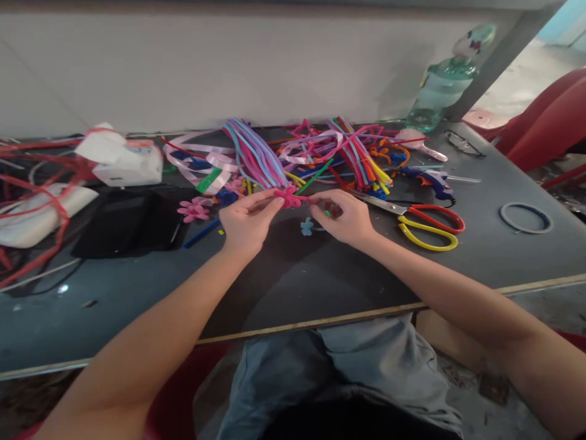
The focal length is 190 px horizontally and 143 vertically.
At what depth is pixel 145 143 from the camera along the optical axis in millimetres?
440

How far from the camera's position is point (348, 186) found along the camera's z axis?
379 millimetres

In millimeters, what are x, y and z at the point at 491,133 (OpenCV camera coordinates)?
(1085, -627, 924)

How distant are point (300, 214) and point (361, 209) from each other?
0.404ft

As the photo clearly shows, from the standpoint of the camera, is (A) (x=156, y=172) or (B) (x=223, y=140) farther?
(B) (x=223, y=140)

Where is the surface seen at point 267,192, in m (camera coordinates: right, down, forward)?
(-0.034, -0.052, 0.278)

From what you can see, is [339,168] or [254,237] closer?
[254,237]

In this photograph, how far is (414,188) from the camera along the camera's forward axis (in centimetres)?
37.5

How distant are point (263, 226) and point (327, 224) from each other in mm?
89

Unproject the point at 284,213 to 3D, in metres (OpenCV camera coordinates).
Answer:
(-0.013, -0.015, 0.357)

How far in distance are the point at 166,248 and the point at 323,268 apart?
0.259 metres

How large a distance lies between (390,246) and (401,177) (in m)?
0.244

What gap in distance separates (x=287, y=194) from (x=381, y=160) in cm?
31.8

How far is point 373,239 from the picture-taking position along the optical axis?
10.13 inches

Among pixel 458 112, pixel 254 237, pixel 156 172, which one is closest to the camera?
pixel 254 237

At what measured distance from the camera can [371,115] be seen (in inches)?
20.41

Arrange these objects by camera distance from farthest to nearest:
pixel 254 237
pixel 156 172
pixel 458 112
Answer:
pixel 458 112 → pixel 156 172 → pixel 254 237

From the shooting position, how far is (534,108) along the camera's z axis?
42.4cm

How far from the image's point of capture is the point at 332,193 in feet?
0.900

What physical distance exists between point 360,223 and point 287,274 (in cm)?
14.9

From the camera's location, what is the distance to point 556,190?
49.39 inches

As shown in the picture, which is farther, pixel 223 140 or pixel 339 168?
pixel 223 140

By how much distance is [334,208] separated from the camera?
12.43 inches
